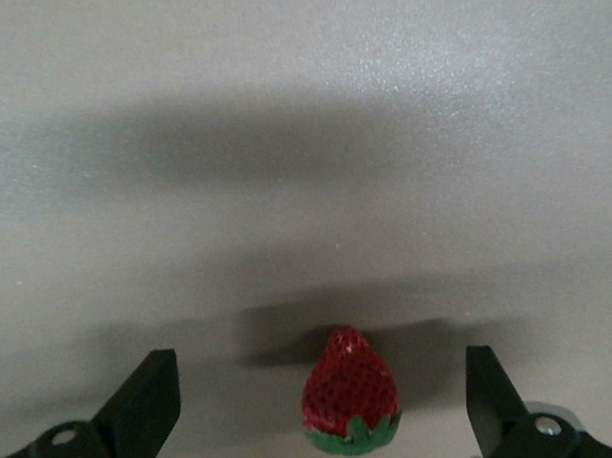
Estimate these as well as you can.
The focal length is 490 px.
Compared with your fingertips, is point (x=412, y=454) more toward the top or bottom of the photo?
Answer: bottom
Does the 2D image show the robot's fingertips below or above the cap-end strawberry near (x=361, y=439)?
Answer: above
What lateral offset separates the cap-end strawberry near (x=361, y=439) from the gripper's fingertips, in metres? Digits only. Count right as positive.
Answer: +0.012
